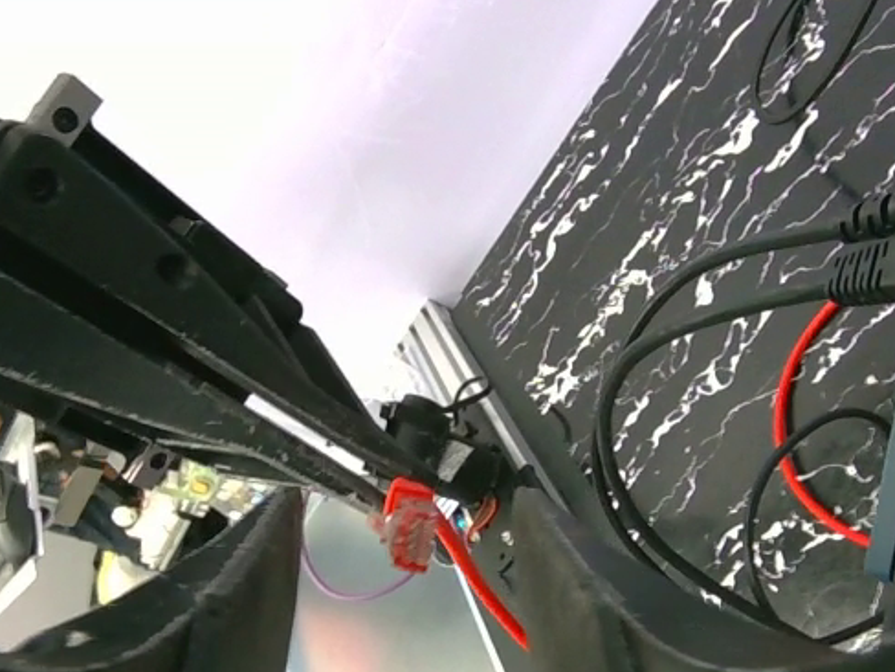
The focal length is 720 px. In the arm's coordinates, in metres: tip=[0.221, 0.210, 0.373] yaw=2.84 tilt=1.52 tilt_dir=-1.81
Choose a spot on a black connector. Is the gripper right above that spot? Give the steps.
Black connector: at (879, 270)
Going straight down, the gripper lands at: (421, 501)
Offset right in the image: about 0.081 m
Offset up in the image: about 0.042 m
Image right, in the arm's axes = (cos(yaw), sin(yaw)) = (cos(2.84), sin(2.84)) = (-0.955, 0.297)
Image up, in the arm's axes = (-sin(yaw), cos(yaw)) = (-0.297, -0.955)
Move = offset right * image right + offset up * image up = 0.081 * (-0.955, 0.297) + 0.042 * (-0.297, -0.955) = (-0.090, -0.016) m
Goal = tip + move = (0.221, 0.210) + (-0.090, -0.016) = (0.131, 0.194) m
Length of the move = sqrt((-0.090)^2 + (-0.016)^2) = 0.091 m
Lined up (within 0.02 m)? 0.091 >= 0.02, so no
